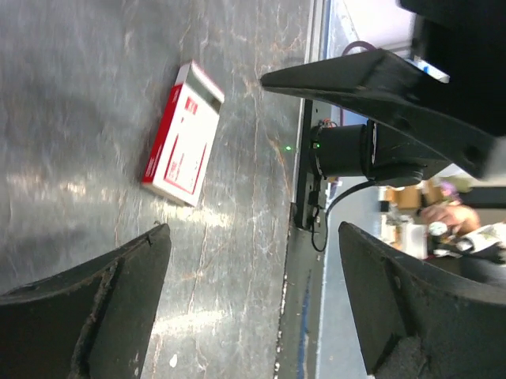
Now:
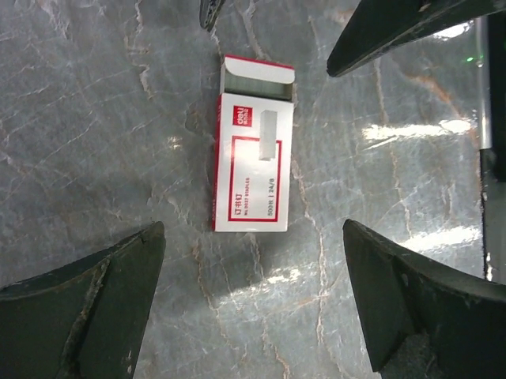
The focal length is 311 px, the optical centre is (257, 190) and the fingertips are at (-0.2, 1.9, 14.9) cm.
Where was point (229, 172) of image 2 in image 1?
[173, 143]
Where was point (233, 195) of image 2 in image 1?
[171, 161]
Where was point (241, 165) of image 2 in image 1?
[182, 141]
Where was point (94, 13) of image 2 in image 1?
out of view
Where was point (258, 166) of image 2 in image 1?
[191, 149]
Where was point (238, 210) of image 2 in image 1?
[171, 174]
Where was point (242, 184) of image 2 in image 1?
[179, 156]
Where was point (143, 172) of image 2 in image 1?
[101, 109]
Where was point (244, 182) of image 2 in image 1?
[180, 155]
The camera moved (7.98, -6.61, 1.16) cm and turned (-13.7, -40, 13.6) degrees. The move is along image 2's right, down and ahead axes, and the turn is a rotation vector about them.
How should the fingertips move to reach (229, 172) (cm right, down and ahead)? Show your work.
Same point in image 1: (173, 143)
Lens distortion: small
With the camera's turn undone = (173, 143) rotated by (13.7, 40, -13.6) degrees = (381, 51)
Shift in x = 381 − 229 = 152 px
Pixels from centre = 381 − 257 = 124 px
Depth = (focal length × move right − pixels from centre × move ahead) ÷ shift = (311 × 7.98 − 124 × 1.16) ÷ 152 = (2481.78 − 143.84) ÷ 152 = 2337.94 ÷ 152 = 15.4 cm
Right of the camera = (x − centre x) × depth ÷ focal length = (229 − 257) × 15.4 ÷ 311 = -1.4 cm
Down from the camera = (y − centre y) × depth ÷ focal length = (172 − 190) × 15.4 ÷ 311 = -0.9 cm
Offset = (right, down, depth) − fingertips = (-1.4, -0.9, 15.4) − (-0.2, 1.9, 14.9) = (-1.2, -2.8, 0.5) cm
Between the fingers? no
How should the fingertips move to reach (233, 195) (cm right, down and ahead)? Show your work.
Same point in image 1: (171, 161)
Lens distortion: small
With the camera's turn undone = (171, 161) rotated by (13.7, 40, -13.6) degrees = (384, 72)
Shift in x = 384 − 233 = 151 px
Pixels from centre = 384 − 257 = 127 px
Depth = (focal length × move right − pixels from centre × move ahead) ÷ shift = (311 × 7.98 − 127 × 1.16) ÷ 151 = (2481.78 − 147.32) ÷ 151 = 2334.46 ÷ 151 = 15.5 cm
Right of the camera = (x − centre x) × depth ÷ focal length = (233 − 257) × 15.5 ÷ 311 = -1.2 cm
Down from the camera = (y − centre y) × depth ÷ focal length = (195 − 190) × 15.5 ÷ 311 = 0.2 cm
Offset = (right, down, depth) − fingertips = (-1.2, 0.2, 15.5) − (-0.2, 1.9, 14.9) = (-1.0, -1.7, 0.6) cm
Between the fingers? no
